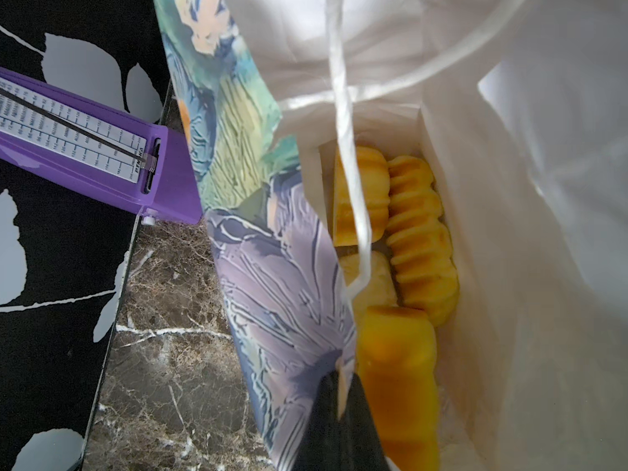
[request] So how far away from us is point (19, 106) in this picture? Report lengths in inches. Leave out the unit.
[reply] 8.2
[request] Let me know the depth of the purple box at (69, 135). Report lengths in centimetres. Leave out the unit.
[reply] 23.8
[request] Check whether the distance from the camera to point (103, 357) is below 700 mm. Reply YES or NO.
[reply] YES
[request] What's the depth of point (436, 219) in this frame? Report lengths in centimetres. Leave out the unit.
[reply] 21.2
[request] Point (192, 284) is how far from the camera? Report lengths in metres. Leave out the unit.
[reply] 0.342
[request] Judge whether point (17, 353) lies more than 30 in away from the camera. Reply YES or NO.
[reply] NO
